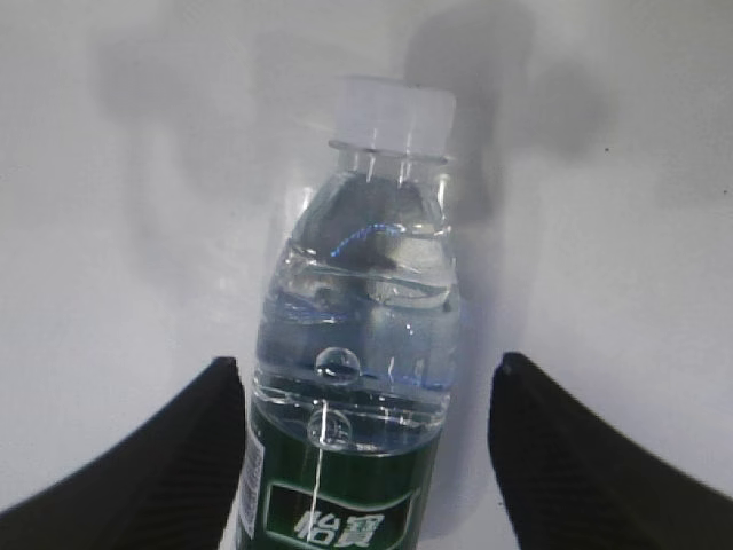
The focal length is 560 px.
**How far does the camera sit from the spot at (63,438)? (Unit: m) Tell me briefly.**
The z-distance from the camera to the spot at (63,438) is 0.241m.

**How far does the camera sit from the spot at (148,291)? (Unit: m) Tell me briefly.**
The z-distance from the camera to the spot at (148,291) is 0.214m.

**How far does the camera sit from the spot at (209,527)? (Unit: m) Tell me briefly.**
The z-distance from the camera to the spot at (209,527) is 0.095m.

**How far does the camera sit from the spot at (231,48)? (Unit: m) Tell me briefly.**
The z-distance from the camera to the spot at (231,48) is 0.184m.

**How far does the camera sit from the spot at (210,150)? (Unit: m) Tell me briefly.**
The z-distance from the camera to the spot at (210,150) is 0.194m.

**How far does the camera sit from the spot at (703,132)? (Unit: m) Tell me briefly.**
The z-distance from the camera to the spot at (703,132) is 0.164m.

